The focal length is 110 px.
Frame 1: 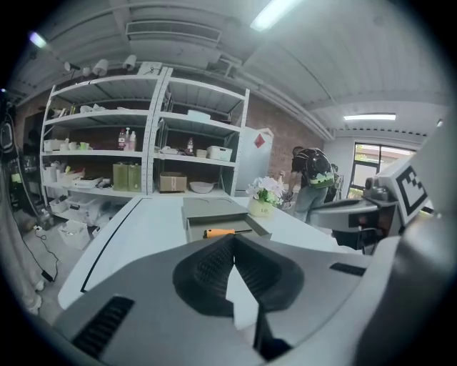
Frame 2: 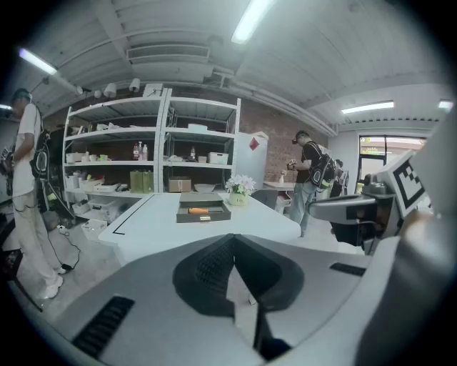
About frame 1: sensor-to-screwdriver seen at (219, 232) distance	30 cm
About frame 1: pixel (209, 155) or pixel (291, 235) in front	Pixel (291, 235)
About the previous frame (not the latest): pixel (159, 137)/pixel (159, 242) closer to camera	Pixel (159, 242)
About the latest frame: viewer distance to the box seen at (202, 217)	43 cm
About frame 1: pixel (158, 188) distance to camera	120 cm
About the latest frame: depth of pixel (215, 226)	41 cm
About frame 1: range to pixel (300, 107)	186 cm
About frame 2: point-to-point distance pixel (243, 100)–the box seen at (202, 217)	251 cm
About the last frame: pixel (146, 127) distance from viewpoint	151 cm
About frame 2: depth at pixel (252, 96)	178 cm
